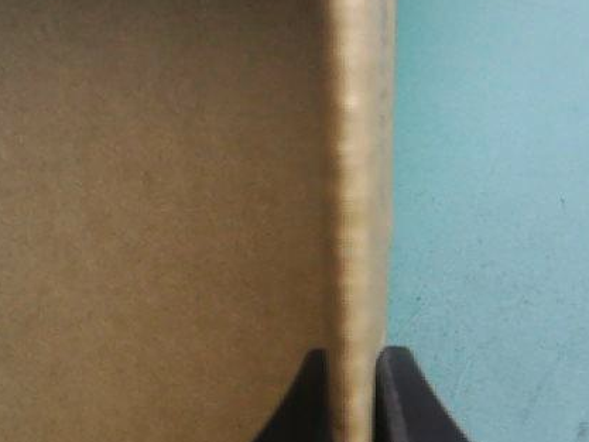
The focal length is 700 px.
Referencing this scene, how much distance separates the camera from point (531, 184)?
1.511 feet

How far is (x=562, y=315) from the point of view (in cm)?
41.9

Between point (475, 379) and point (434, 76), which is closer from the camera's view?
point (475, 379)

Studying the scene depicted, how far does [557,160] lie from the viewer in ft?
1.529

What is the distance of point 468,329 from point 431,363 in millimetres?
31

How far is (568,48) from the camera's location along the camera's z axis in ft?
1.658

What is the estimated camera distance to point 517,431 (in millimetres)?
393

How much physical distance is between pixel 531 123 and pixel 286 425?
1.427 ft

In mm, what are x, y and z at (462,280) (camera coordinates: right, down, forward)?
(107, 38, 438)

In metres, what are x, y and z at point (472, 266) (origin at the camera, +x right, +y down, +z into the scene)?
(0.114, 0.029, 0.441)

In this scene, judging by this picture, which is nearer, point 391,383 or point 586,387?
point 391,383

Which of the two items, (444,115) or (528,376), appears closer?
(528,376)

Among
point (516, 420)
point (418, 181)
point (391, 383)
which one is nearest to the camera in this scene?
point (391, 383)

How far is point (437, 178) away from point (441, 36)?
0.411ft

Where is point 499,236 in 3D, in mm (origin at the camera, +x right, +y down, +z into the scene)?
(134, 10, 448)

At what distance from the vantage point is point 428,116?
49.6 cm

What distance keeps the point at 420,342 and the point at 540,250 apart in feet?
0.326

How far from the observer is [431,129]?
1.611 feet

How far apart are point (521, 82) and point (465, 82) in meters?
0.041

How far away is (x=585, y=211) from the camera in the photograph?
1.467 ft

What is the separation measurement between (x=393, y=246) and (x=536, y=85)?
16.5 cm

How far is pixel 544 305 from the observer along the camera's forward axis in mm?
423

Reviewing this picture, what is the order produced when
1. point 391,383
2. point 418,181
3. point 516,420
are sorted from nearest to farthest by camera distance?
point 391,383
point 516,420
point 418,181
